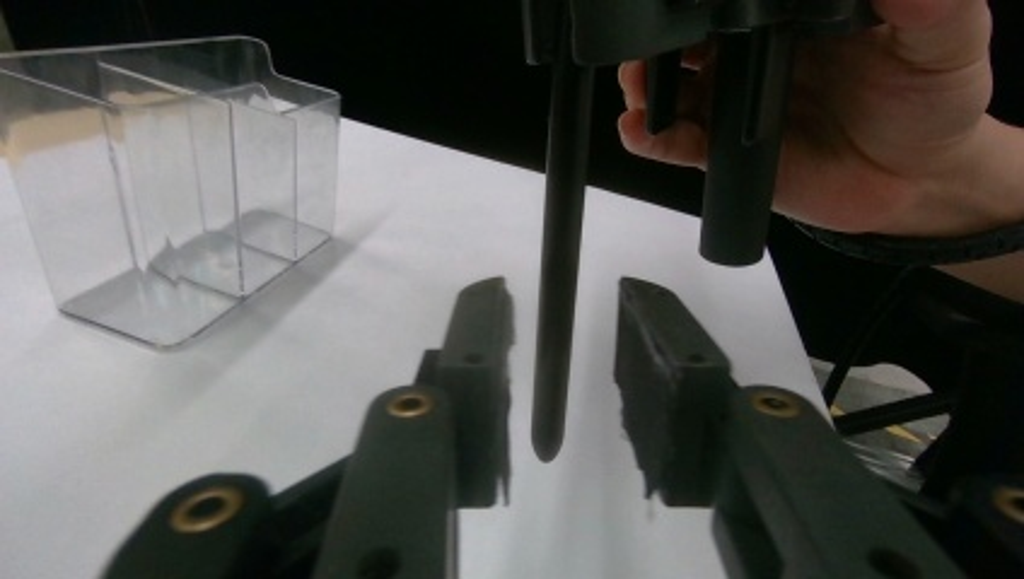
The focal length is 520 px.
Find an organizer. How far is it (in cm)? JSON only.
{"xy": [172, 145], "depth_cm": 17.7}
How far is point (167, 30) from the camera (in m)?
1.05
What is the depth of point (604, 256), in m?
0.37
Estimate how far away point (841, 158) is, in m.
0.19
